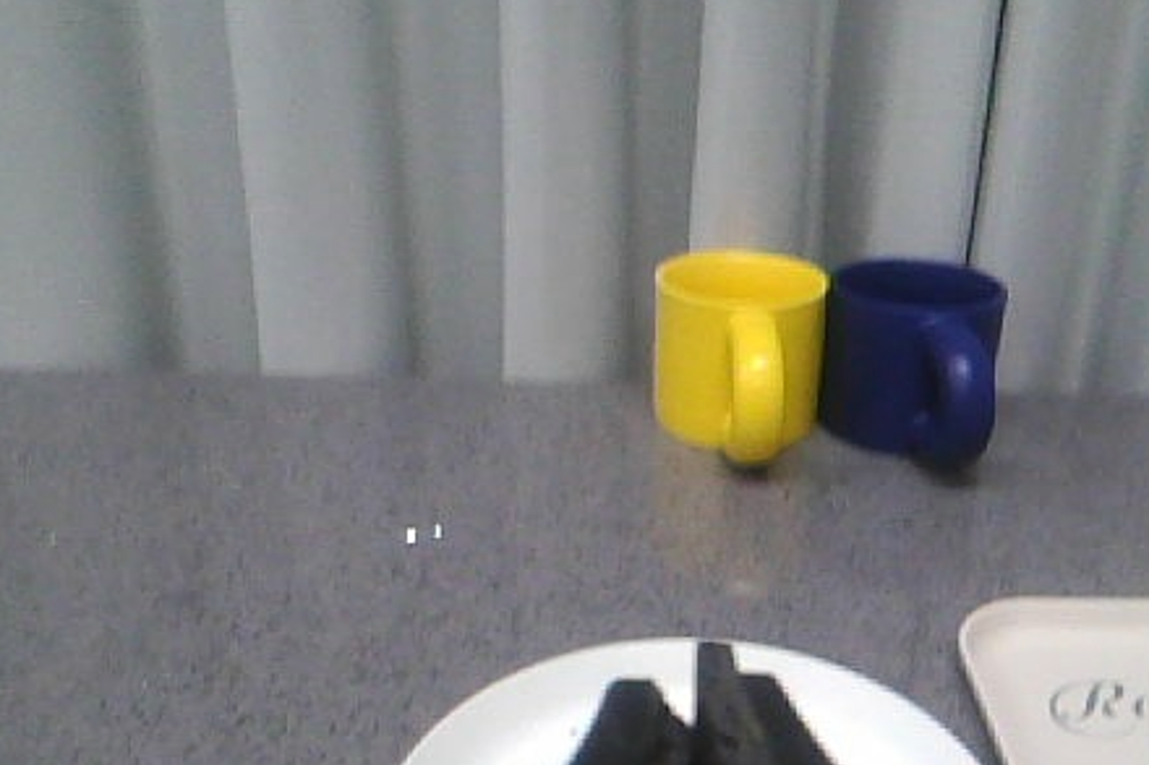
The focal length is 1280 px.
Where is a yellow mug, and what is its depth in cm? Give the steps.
Position in the image: (740, 312)
Edges: (656, 357), (821, 357)
Apparent size = 821 − 656 = 165 px
Actual size ≈ 8.3 cm
Depth = focal length × actual size ÷ apparent size = 1280 × 8.3 ÷ 165 = 64.4 cm
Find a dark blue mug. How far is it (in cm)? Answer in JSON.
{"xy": [912, 330], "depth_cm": 61.2}
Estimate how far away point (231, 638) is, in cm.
48.8
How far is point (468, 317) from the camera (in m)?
0.730
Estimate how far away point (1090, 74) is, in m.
0.656
